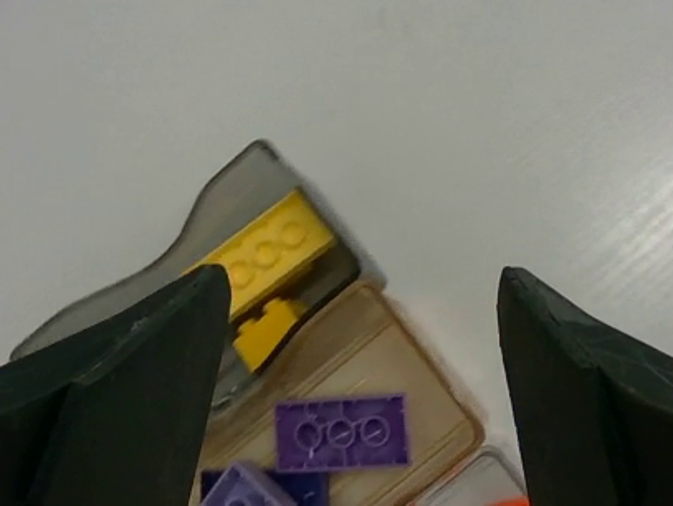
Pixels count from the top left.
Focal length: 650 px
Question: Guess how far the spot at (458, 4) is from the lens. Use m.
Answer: 0.340 m

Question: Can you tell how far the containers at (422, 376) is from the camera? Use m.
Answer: 0.316 m

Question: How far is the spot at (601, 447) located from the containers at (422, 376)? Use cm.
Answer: 24.0 cm

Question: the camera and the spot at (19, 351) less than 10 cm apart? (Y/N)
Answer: N

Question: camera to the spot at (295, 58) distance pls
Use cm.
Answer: 36.7 cm

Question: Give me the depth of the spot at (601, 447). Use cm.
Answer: 7.9 cm

